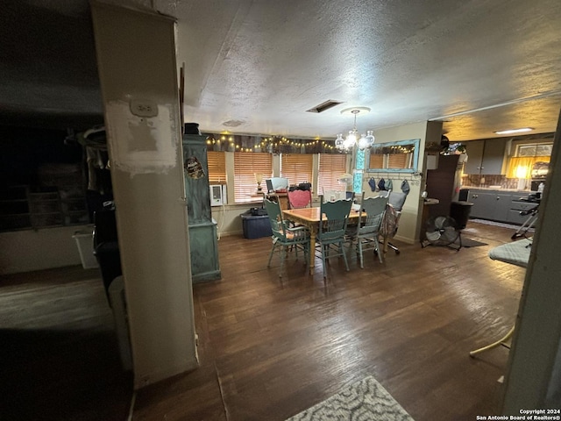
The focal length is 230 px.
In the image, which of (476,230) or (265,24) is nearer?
(265,24)

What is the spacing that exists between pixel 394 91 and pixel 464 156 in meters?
3.36

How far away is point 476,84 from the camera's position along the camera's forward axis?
2.19m

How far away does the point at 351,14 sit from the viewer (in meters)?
1.20

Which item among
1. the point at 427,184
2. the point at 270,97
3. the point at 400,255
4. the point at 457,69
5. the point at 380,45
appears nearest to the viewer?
the point at 380,45

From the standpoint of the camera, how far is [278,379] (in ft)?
4.95

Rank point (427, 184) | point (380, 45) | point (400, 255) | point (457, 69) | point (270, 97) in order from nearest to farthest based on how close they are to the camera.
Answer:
point (380, 45), point (457, 69), point (270, 97), point (400, 255), point (427, 184)

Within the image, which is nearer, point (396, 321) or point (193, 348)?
point (193, 348)

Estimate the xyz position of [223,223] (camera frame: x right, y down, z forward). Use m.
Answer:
(-1.22, 0.27, 4.90)

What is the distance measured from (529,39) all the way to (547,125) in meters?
4.58

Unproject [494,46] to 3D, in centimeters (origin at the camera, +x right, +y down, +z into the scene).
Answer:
(141, -108, 150)

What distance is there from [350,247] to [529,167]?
5534mm

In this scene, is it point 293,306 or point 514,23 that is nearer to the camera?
point 514,23

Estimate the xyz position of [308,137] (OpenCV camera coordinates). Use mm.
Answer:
(663, -1704, 5301)

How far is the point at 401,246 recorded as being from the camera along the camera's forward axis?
13.4ft

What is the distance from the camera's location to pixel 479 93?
2.45 metres

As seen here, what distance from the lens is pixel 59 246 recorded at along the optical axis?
3.26 metres

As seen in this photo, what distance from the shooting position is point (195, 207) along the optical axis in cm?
270

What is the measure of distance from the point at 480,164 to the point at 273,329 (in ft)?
23.7

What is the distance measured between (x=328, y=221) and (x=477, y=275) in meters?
2.06

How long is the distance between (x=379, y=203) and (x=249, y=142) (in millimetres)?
2870

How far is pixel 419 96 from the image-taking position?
101 inches

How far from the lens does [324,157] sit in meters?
5.67
